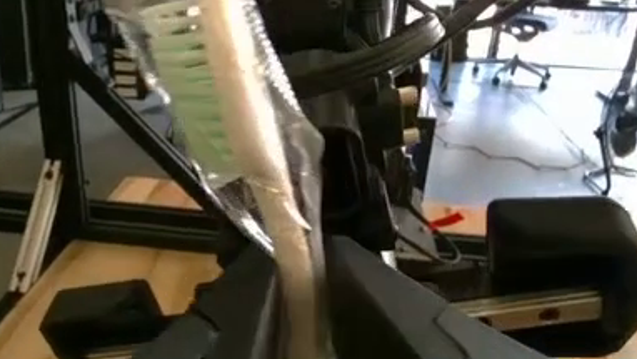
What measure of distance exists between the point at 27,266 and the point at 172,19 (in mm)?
555

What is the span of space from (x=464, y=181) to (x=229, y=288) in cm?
297.0

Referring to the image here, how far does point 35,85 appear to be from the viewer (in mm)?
565

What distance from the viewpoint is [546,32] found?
13.547ft

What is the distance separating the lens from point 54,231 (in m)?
0.629

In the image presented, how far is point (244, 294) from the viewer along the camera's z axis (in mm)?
78

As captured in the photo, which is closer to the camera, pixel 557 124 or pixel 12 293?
pixel 12 293

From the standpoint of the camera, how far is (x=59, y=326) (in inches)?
6.64

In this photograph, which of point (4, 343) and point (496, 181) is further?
point (496, 181)

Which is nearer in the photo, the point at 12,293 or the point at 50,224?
the point at 12,293

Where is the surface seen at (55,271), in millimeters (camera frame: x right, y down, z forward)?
(-298, 104, 589)

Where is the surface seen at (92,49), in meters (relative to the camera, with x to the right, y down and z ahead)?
(-0.250, -0.144, 0.576)

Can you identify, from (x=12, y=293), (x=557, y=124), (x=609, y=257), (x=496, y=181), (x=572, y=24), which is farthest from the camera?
(x=572, y=24)

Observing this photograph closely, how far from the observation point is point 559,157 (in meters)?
3.349

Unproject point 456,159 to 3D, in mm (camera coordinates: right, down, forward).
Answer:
(778, -117, 3210)

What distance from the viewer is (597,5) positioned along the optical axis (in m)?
3.853

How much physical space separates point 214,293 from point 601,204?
0.131 metres

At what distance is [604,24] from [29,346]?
4319 mm

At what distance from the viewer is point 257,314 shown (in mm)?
72

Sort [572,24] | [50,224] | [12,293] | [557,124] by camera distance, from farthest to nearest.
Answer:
[572,24] → [557,124] → [50,224] → [12,293]

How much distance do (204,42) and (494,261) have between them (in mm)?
108

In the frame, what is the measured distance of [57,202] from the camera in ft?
1.995

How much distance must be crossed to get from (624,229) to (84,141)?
1.932 feet
